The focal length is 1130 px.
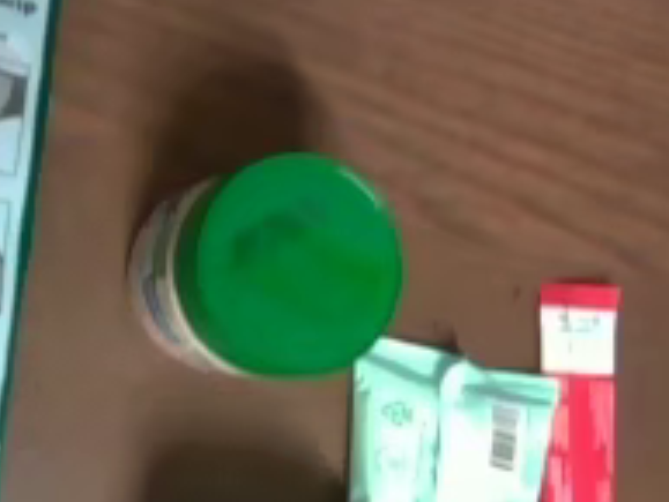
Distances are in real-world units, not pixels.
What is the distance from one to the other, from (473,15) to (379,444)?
175 millimetres

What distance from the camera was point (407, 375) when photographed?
425mm

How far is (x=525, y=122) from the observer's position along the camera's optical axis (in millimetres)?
467

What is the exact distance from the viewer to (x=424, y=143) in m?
0.448

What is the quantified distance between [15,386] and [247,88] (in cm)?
13.8

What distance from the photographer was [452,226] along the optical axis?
45.1 centimetres

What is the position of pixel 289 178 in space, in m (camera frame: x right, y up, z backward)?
(-0.014, 0.022, -0.333)

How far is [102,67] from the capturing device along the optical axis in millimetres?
397

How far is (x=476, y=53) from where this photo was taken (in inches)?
18.13

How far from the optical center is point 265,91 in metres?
0.422

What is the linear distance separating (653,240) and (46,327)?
0.253 m

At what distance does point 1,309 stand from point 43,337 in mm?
23

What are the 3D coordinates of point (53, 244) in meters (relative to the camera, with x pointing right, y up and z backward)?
(-0.099, 0.002, -0.386)

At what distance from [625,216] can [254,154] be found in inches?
6.37

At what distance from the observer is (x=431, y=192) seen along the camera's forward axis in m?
0.448

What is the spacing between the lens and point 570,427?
459 mm

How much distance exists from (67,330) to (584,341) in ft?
0.676

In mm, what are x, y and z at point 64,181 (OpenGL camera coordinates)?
(-96, 24, -389)
